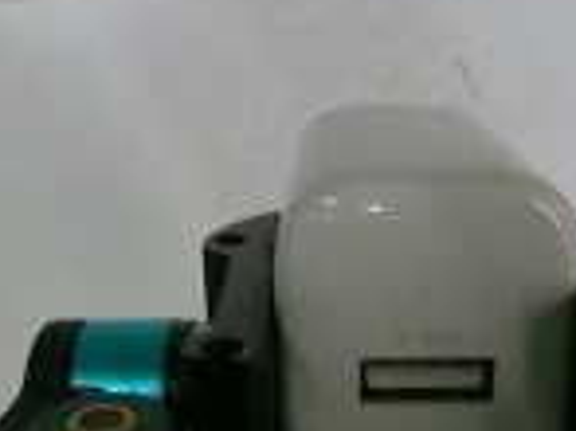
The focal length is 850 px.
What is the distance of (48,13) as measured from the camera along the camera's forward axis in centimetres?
25.3

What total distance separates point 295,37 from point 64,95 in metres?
0.070

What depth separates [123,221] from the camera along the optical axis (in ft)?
0.816

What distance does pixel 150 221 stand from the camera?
0.249 m

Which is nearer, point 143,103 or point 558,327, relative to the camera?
point 558,327

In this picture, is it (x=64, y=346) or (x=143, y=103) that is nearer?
(x=64, y=346)

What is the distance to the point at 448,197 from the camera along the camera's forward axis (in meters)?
0.087

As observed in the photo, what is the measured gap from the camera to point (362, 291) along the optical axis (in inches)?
3.49

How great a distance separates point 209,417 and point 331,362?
0.62 inches

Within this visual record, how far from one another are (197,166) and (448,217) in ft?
0.563

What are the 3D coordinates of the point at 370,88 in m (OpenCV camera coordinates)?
(0.025, -0.038, 0.261)

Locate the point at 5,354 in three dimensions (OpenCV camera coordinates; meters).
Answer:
(-0.079, 0.040, 0.241)

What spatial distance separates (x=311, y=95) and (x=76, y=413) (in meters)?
0.193

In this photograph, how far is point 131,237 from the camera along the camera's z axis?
0.815ft

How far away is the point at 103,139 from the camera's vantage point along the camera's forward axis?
25.1 cm

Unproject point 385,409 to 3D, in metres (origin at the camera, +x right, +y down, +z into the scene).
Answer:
(0.011, 0.021, 0.091)

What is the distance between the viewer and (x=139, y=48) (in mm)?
255

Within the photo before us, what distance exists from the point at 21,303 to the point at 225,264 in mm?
156

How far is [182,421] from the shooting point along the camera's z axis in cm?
8.5

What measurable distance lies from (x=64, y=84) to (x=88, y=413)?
0.191 meters
